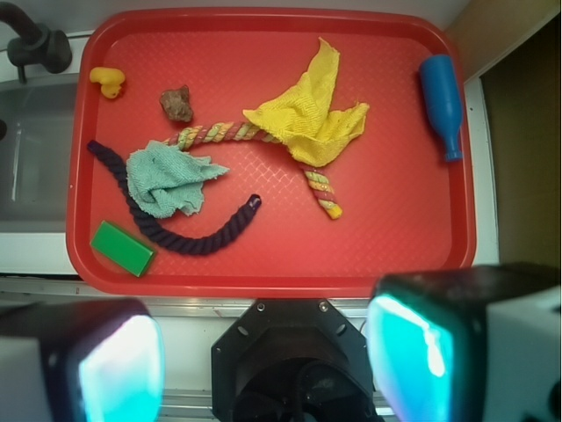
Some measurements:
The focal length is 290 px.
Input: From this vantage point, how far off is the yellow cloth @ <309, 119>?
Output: 27.9 centimeters
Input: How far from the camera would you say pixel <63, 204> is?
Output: 28.8 centimeters
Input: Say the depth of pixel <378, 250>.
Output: 29.5 centimeters
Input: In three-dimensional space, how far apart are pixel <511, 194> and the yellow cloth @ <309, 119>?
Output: 23.1 centimeters
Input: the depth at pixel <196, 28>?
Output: 30.2 centimeters
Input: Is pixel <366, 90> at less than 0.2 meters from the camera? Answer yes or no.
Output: no
